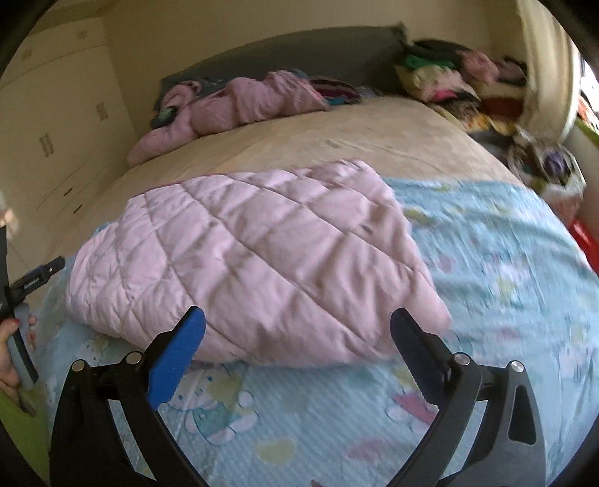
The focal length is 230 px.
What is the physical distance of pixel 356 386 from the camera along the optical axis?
6.73 inches

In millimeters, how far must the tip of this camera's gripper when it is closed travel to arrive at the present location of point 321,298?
35

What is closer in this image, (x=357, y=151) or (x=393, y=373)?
(x=393, y=373)

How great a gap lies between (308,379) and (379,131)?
73.6 centimetres

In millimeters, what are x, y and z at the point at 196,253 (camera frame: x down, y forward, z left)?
(8, 222, 105)

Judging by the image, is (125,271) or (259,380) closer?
(259,380)

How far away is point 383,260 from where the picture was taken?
0.580ft

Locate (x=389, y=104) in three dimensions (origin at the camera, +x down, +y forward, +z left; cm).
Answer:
(-75.0, 98.3, -48.9)

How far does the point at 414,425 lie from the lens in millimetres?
128

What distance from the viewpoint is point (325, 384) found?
0.178m

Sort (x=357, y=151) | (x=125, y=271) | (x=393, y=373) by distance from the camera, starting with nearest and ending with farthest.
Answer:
(x=393, y=373) < (x=125, y=271) < (x=357, y=151)

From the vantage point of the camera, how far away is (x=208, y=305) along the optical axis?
184 mm

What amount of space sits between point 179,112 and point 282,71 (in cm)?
69.8

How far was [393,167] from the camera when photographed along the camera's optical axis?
45.8 cm

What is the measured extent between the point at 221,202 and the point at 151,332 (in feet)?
0.575

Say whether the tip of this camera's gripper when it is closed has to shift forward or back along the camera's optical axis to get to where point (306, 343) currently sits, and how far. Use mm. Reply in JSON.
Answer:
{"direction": "forward", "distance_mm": 24}

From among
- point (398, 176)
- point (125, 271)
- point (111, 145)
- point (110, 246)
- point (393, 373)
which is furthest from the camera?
point (111, 145)

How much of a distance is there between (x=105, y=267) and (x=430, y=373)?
1.220 ft

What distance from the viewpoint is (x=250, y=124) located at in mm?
1074

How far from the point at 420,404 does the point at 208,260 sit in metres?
0.237

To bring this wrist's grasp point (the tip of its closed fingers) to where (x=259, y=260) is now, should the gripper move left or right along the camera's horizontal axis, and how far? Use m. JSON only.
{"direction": "left", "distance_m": 0.035}

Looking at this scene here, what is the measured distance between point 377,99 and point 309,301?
1422 millimetres

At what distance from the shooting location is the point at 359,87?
129.5cm

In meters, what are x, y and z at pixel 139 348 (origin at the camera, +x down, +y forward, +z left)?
(0.119, 0.201, 0.184)

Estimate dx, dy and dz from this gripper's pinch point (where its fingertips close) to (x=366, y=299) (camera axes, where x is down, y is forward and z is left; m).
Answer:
(0.001, 0.024, -0.047)

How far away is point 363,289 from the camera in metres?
0.160
